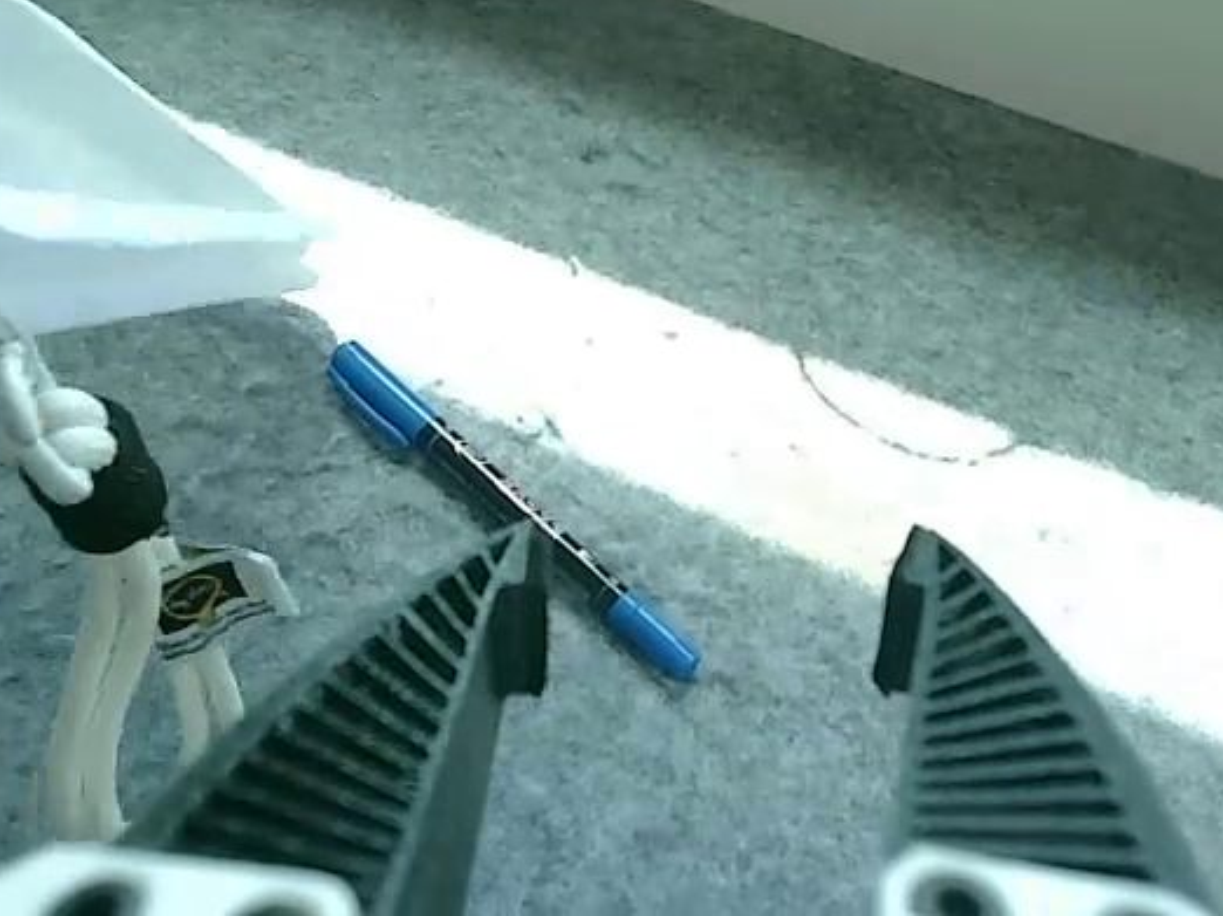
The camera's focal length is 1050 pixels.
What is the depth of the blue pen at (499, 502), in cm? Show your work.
True size: about 13.8 cm
Edge pixels: (333, 357), (694, 673)
Size in pixels = sqrt((694 - 333)^2 + (673 - 357)^2) = 480 px
Distance = focal length * true size / size in pixels = 1050 * 13.8 / 480 = 30.2 cm
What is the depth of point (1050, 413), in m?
0.356
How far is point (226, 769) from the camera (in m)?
0.084
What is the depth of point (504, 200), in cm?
38.4
